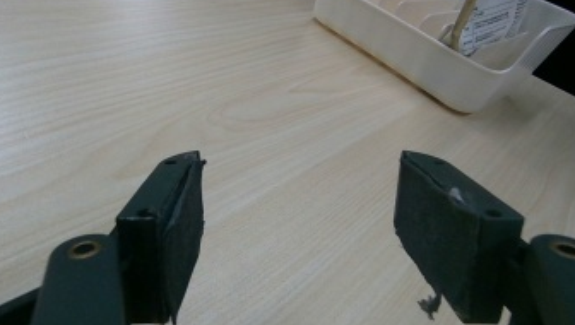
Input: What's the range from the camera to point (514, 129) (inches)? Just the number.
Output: 14.4
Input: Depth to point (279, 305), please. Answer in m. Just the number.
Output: 0.169
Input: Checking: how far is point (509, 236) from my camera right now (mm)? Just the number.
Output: 69
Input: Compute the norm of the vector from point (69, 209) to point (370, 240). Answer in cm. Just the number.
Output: 15.7
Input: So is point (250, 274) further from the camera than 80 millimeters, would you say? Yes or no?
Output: Yes.
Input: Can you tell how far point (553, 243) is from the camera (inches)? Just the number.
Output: 2.6
